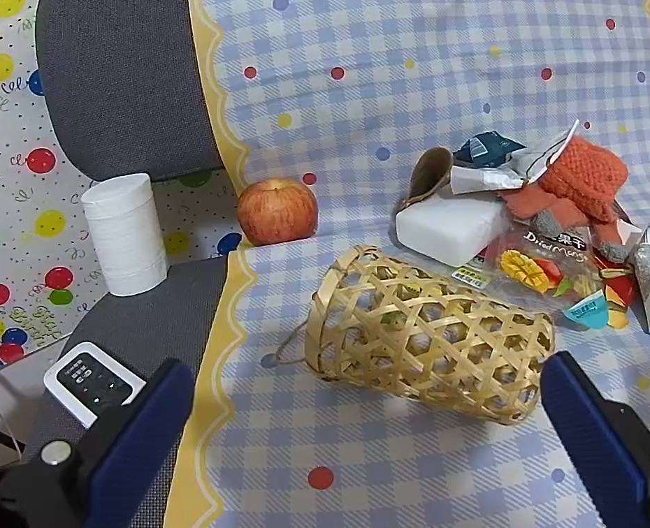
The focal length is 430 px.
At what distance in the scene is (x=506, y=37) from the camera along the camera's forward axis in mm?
391

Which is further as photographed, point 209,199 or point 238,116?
point 209,199

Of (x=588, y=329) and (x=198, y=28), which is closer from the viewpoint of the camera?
(x=588, y=329)

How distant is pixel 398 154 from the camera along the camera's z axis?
0.434 metres

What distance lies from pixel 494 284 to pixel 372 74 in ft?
0.746

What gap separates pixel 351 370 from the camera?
0.809 ft

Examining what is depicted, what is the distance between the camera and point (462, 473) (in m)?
0.220

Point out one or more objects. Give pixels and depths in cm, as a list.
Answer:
- checked cloth [367,471]: 23.5 cm

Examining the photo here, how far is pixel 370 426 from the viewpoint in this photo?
259mm

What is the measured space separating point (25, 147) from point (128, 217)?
0.256 meters

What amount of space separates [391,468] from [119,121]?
0.387 m

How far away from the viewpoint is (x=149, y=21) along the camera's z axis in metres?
0.346

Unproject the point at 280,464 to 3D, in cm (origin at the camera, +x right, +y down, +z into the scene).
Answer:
(-3.0, 12.4, 24.7)

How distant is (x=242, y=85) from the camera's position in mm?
382

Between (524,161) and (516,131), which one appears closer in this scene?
(524,161)

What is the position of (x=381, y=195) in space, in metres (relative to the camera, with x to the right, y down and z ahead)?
(0.062, -0.074, 0.465)

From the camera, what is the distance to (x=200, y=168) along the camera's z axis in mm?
429

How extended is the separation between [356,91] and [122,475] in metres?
0.387
